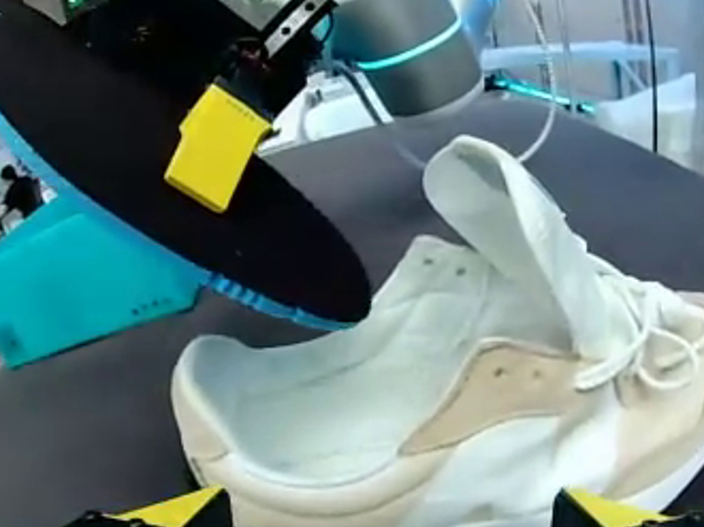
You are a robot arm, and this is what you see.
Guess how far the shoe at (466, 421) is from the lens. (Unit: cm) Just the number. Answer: 12.7
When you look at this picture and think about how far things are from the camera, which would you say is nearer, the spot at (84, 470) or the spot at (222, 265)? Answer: spot at (222, 265)
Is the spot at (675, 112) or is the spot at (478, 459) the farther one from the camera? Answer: spot at (675, 112)
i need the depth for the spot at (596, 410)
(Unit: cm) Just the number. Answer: 14.1
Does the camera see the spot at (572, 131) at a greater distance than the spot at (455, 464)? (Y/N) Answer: Y
